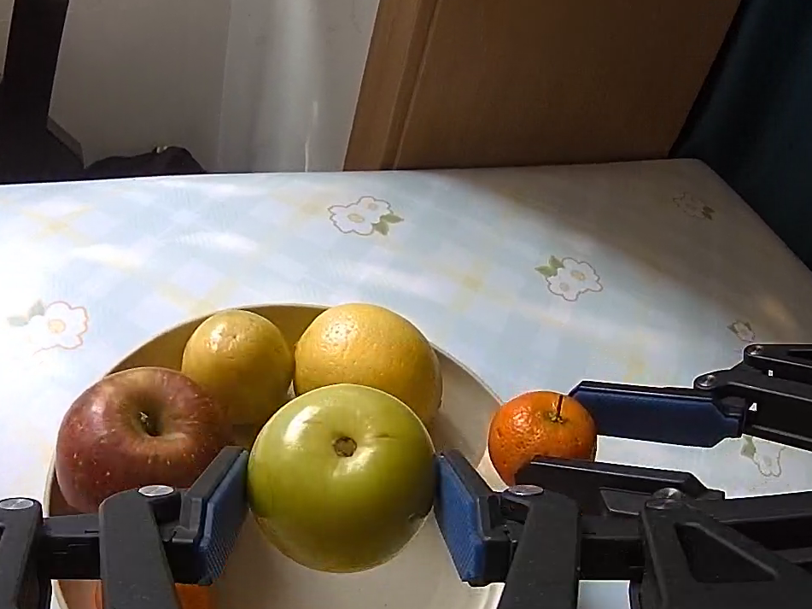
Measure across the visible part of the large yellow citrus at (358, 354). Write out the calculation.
Real span: about 5.9 cm
Edge pixels: (298, 340), (440, 373)
Span in pixels = sqrt((440 - 298)^2 + (373 - 340)^2) = 146 px
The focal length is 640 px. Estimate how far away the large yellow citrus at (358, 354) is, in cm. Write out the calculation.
Depth = focal length * real span / span in pixels = 640 * 5.9 / 146 = 25.9 cm
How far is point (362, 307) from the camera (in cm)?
25.8
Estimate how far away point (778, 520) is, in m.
0.120
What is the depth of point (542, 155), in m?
0.504
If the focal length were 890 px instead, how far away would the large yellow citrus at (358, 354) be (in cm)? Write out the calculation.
Depth = focal length * real span / span in pixels = 890 * 5.9 / 146 = 36.0 cm
